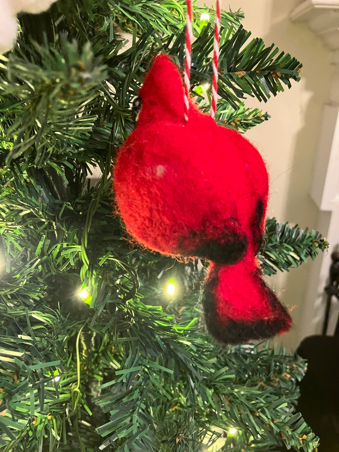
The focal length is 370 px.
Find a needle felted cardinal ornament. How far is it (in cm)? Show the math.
Pixel: (199, 204)
Opposite edges: (145, 79), (258, 337)
Apparent span = √((258 - 145)² + (337 - 79)²) = 282 px
Actual span ≈ 9.6 cm
Distance = focal length × actual span / apparent span = 370 × 9.6 / 282 = 12.6 cm
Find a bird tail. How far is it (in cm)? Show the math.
Pixel: (241, 303)
Opposite edges: (208, 271), (273, 335)
Apparent span = √((273 - 208)² + (335 - 271)²) = 91 px
Actual span ≈ 3.5 cm
Distance = focal length × actual span / apparent span = 370 × 3.5 / 91 = 14.2 cm
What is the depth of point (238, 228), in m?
0.13
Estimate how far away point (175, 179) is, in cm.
12.0
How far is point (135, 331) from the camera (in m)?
0.17
